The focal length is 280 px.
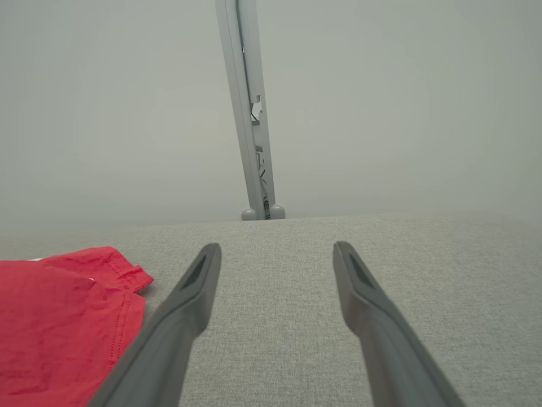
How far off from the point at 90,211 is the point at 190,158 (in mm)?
337

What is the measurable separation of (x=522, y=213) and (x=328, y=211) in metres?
0.484

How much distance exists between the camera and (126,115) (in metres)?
0.638

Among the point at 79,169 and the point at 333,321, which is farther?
the point at 79,169

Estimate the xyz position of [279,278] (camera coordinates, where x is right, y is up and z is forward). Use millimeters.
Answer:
(8, -77, 280)

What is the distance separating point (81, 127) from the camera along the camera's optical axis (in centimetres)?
65.7

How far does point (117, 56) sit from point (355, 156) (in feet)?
1.796

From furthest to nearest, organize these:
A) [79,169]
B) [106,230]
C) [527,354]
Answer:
1. [79,169]
2. [106,230]
3. [527,354]

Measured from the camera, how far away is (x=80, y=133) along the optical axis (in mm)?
663

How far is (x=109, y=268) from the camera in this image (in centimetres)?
30.3

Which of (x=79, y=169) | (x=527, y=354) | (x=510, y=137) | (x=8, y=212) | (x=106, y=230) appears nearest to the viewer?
(x=527, y=354)

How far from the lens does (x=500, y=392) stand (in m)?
0.163

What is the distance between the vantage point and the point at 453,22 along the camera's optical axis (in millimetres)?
522

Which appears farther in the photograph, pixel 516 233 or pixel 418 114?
pixel 418 114

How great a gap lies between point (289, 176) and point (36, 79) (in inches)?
23.41

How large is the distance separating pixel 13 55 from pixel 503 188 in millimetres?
1135

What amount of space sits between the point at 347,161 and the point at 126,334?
0.571 metres

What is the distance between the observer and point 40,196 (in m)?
0.746

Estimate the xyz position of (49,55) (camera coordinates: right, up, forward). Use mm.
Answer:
(-460, 308, 591)

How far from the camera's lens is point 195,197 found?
72.0 centimetres

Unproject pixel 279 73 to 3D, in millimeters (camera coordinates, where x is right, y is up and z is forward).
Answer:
(18, 264, 591)

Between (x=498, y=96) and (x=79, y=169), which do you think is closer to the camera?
(x=498, y=96)

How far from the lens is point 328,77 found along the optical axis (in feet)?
1.916
